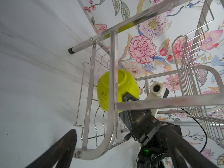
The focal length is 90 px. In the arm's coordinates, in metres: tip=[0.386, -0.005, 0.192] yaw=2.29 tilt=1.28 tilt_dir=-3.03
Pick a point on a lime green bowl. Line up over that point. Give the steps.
Lime green bowl: pixel (127, 85)
Where the gripper would land: (31, 133)
Offset right in the image ≈ 0.079 m
Offset up in the image ≈ 0.085 m
Image right, in the arm's axes = (cos(yaw), sin(yaw)) = (cos(2.29), sin(2.29)) = (-0.659, 0.752)
Image up, in the arm's axes = (-sin(yaw), cos(yaw)) = (-0.752, -0.659)
Move = offset right × image right + offset up × image up = 0.079 × (-0.659, 0.752) + 0.085 × (-0.752, -0.659) = (-0.116, 0.003) m
Goal = tip + move = (0.386, -0.005) + (-0.116, 0.003) = (0.270, -0.002) m
Distance to move = √((-0.116)² + 0.003²) = 0.116 m
Already lined up (within 0.02 m)? 0.116 ≥ 0.02, so no
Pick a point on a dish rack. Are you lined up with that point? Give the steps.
Dish rack: pixel (114, 58)
Where the gripper would land: (31, 133)
Offset right in the image ≈ 0.029 m
Offset up in the image ≈ 0.122 m
Image right, in the arm's axes = (cos(yaw), sin(yaw)) = (cos(2.29), sin(2.29)) = (-0.659, 0.752)
Image up, in the arm's axes = (-sin(yaw), cos(yaw)) = (-0.752, -0.659)
Move = offset right × image right + offset up × image up = 0.029 × (-0.659, 0.752) + 0.122 × (-0.752, -0.659) = (-0.111, -0.059) m
Goal = tip + move = (0.386, -0.005) + (-0.111, -0.059) = (0.275, -0.064) m
Distance to move = √((-0.111)² + (-0.059)²) = 0.126 m
Lined up (within 0.02 m)? 0.126 ≥ 0.02, so no
